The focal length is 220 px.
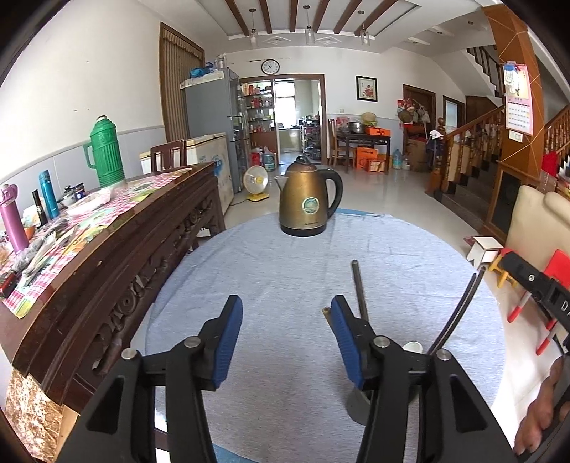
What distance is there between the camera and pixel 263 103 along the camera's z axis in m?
3.832

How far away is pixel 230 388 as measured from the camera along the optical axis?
28.1cm

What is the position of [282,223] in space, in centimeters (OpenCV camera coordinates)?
(-0.5, -6.5, 68.1)

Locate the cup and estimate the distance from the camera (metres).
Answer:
(359, 406), 0.201 metres

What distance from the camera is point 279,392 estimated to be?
276 mm

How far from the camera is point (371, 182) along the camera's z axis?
3227 millimetres

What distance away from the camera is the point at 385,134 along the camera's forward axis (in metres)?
3.327

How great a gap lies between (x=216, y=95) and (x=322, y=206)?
259.1 cm

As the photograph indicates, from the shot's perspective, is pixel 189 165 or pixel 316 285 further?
pixel 189 165

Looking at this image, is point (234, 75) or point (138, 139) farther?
point (234, 75)

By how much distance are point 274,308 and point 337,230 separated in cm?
36.2

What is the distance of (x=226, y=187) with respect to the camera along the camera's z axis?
7.875 ft

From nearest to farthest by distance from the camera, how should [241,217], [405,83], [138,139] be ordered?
[138,139]
[241,217]
[405,83]

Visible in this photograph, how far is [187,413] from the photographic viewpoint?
0.043 metres

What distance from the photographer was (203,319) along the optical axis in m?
0.405

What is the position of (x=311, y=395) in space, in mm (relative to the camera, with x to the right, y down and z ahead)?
(41, 224, 267)

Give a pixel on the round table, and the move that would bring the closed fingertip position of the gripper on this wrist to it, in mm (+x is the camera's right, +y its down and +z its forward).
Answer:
(278, 270), offset (-15, 28, 399)

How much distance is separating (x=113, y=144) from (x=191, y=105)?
7.404 feet

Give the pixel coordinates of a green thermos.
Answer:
(105,153)

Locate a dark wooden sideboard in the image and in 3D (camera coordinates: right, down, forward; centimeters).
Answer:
[117, 249], at (-33.0, 0.9, 34.1)

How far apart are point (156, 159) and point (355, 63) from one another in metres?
4.408

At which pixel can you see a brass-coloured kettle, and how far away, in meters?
(308, 199), 0.616 meters
